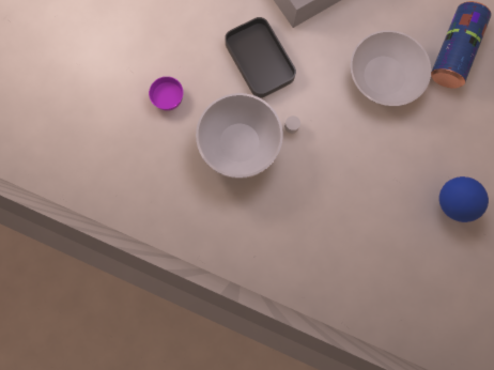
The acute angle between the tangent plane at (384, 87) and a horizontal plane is 1°.
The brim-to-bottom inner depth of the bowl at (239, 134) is 0.051 meters.
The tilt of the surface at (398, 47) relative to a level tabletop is 50°.
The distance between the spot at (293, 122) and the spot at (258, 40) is 0.156 meters.
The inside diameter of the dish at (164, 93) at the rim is 0.052 meters.
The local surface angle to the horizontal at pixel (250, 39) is 0°.
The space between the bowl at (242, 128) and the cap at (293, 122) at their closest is 0.019 meters.
